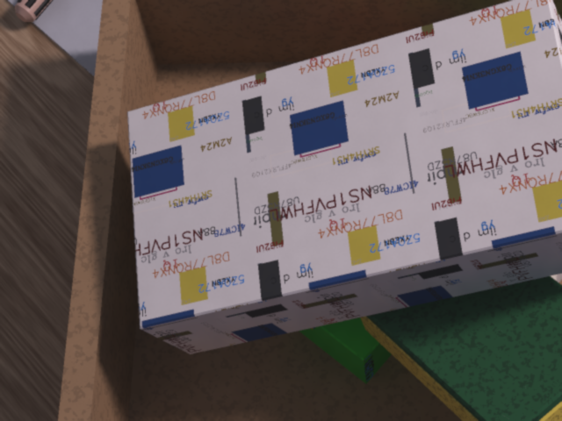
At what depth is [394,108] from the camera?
529 mm

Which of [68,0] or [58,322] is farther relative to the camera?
[68,0]

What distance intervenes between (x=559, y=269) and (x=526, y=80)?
7.8 centimetres

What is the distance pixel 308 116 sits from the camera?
54.3cm

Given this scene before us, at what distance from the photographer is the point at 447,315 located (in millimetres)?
552

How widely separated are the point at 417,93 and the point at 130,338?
0.645 feet

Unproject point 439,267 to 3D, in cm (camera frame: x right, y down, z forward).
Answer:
(6.2, 2.2, 50.9)

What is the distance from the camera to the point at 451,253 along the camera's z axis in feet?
1.64

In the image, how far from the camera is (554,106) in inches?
19.77

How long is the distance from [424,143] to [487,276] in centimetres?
6.0

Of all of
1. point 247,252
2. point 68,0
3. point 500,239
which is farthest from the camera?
point 68,0

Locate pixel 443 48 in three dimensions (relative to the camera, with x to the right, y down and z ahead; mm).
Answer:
(66, -66, 529)

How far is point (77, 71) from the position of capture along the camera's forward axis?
28.13 inches

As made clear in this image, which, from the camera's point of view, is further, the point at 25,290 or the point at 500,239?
the point at 25,290

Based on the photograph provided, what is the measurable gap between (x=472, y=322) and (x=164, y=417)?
0.16 meters

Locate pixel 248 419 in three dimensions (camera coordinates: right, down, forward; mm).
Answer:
(-16, 99, 617)

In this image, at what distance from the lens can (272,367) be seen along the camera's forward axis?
62.6cm

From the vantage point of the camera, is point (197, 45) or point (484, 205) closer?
point (484, 205)

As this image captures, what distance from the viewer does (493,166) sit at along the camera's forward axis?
19.84 inches

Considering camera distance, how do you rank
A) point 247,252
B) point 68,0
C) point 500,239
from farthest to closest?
point 68,0, point 247,252, point 500,239

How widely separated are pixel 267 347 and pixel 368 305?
3.97 inches

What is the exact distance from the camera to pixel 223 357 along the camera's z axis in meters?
0.63

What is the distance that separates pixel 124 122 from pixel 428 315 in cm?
17.5
